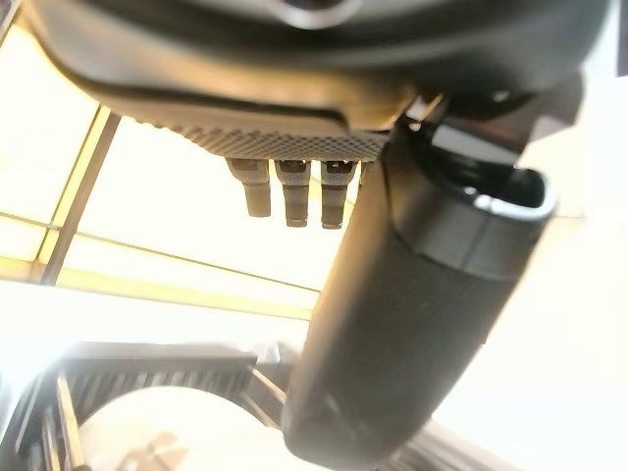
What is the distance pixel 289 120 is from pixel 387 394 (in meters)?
0.07

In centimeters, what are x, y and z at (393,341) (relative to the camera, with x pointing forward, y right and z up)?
(6.2, 1.4, -2.0)

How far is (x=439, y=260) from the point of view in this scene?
0.171 feet

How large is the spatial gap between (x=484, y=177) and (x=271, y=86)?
0.133 feet

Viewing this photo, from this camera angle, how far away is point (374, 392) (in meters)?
0.07

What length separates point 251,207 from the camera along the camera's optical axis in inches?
6.07

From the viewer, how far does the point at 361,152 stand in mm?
77

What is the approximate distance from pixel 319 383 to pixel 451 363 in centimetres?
3.2

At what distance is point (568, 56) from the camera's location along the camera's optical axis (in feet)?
0.14

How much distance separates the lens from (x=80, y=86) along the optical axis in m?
0.06

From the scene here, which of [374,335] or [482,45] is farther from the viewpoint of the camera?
[374,335]

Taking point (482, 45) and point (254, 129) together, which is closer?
point (482, 45)

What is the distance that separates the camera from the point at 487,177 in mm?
52

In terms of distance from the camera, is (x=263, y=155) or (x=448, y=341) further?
(x=263, y=155)

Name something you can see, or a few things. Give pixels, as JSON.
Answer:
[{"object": "plate", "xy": [147, 432]}]

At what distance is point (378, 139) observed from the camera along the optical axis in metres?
0.07

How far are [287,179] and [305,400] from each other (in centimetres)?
9.3

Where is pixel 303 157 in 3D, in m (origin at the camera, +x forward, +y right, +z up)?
(0.086, -0.007, 0.026)
